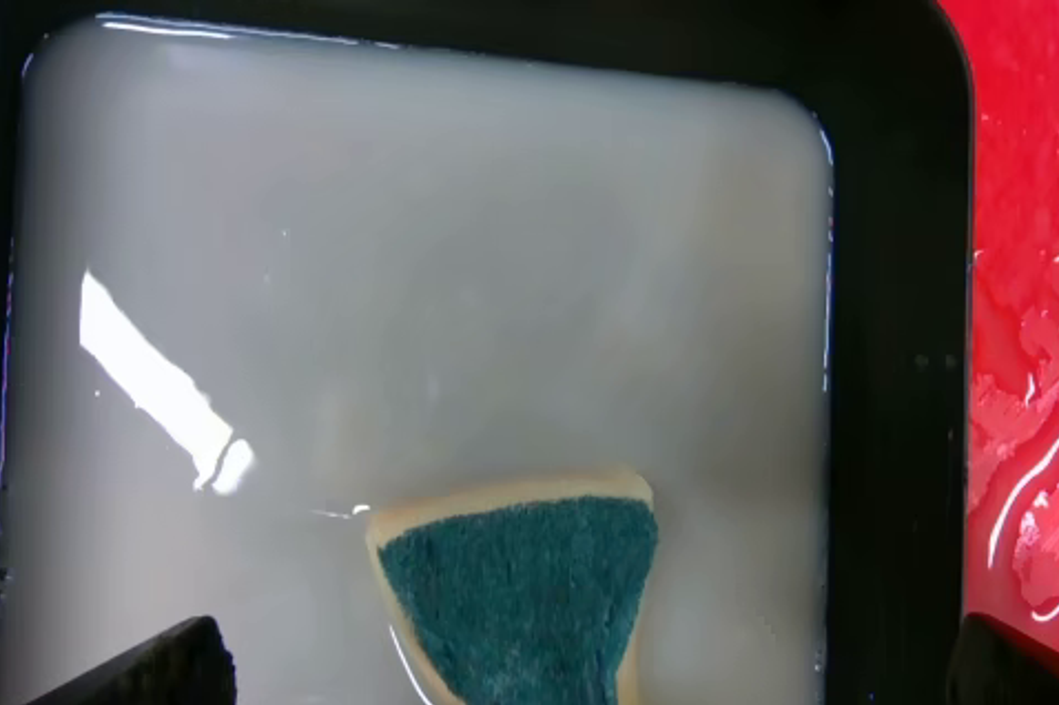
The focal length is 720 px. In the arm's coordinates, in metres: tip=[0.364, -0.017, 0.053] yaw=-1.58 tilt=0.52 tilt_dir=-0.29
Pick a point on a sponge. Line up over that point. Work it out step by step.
Sponge: at (515, 557)
Where the gripper would land: (555, 591)
Gap right in the image ≈ -0.008 m
Gap up in the image ≈ 0.006 m
Image right, in the arm's axes = (cos(yaw), sin(yaw)) = (cos(-1.58), sin(-1.58)) = (-0.009, -1.000)
Image up, in the arm's axes = (-sin(yaw), cos(yaw)) = (1.000, -0.009)
Move = gap right × image right + gap up × image up = -0.008 × (-0.009, -1.000) + 0.006 × (1.000, -0.009) = (0.006, 0.008) m
Goal = tip + move = (0.364, -0.017) + (0.006, 0.008) = (0.370, -0.009) m
Distance to move = √(0.006² + 0.008²) = 0.010 m
Lined up before moving (within 0.02 m)? 0.010 < 0.02, so yes
